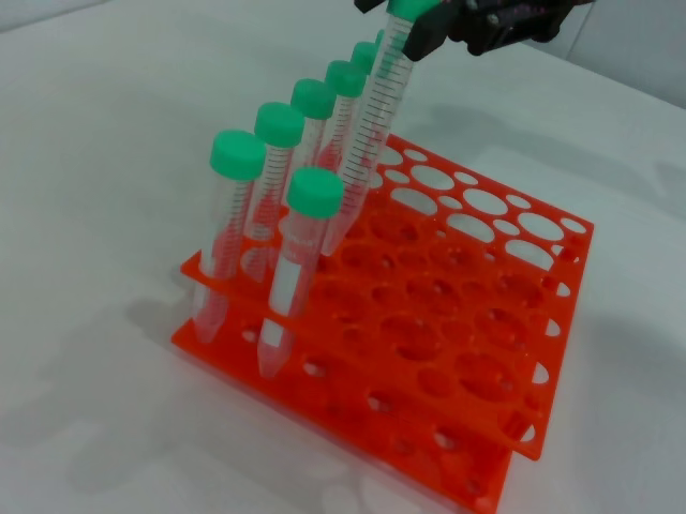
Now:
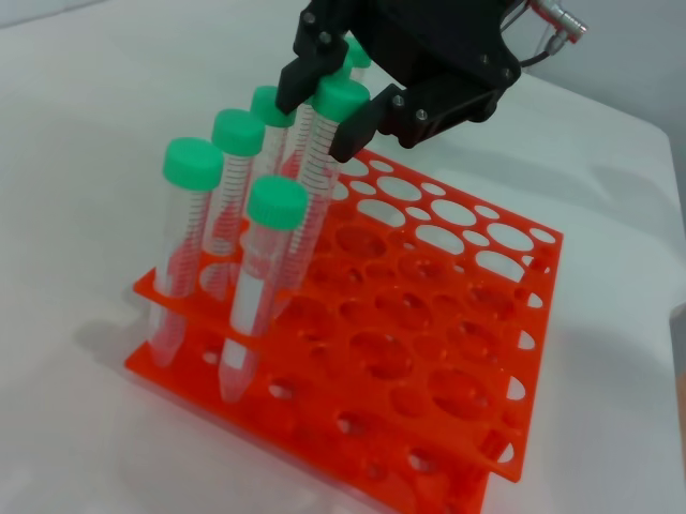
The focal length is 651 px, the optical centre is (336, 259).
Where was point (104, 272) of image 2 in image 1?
[151, 253]
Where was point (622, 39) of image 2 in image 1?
[663, 27]
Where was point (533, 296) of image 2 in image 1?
[561, 285]
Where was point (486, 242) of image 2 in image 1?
[516, 231]
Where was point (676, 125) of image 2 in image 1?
out of view
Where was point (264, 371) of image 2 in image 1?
[299, 349]
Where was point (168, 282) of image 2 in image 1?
[212, 264]
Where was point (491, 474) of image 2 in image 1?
[513, 454]
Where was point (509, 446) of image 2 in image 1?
[531, 427]
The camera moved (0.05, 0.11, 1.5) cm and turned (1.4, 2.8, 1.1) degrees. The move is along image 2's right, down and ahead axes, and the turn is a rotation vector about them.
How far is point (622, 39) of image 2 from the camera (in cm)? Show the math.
Same point in image 1: (663, 27)
Lens distortion: small
Corrected for the turn = (663, 27) rotated by (-1.4, -2.8, -1.1) degrees = (617, 44)
Parallax in x = 617 − 622 = -5 px, too small to triangulate
Depth ≈ 81.6 cm
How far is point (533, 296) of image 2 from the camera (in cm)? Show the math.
Same point in image 1: (561, 285)
Lens distortion: small
Corrected for the turn = (561, 285) rotated by (-1.4, -2.8, -1.1) degrees = (527, 296)
Parallax in x = 527 − 533 = -6 px, too small to triangulate
Depth ≈ 36.6 cm
